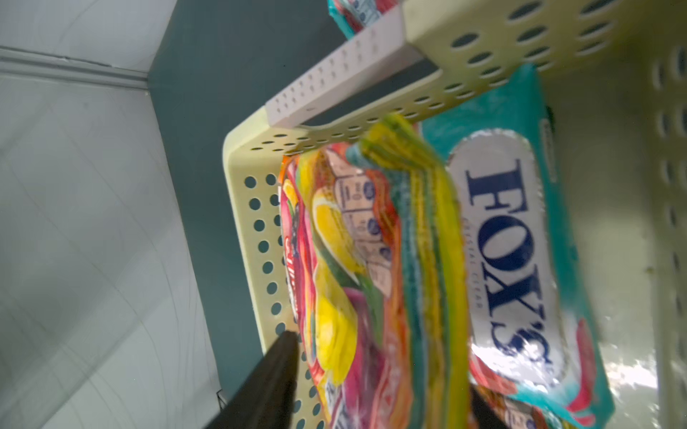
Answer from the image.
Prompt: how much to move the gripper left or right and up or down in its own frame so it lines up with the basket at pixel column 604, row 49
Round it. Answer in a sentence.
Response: The gripper should go 10 cm to the right and 10 cm up.

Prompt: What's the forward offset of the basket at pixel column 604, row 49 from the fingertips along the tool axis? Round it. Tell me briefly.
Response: Roughly 4 cm.

